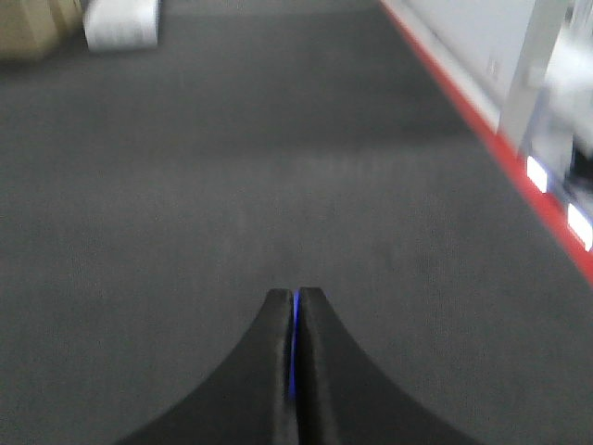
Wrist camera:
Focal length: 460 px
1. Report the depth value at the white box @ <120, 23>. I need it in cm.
93.0
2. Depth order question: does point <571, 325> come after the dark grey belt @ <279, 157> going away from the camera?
No
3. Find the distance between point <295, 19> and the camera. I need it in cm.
107.6
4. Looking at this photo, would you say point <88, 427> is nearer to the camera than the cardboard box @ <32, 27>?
Yes
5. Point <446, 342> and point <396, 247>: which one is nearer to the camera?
point <446, 342>
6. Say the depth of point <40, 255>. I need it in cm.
47.9
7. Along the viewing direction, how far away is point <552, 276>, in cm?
44.7
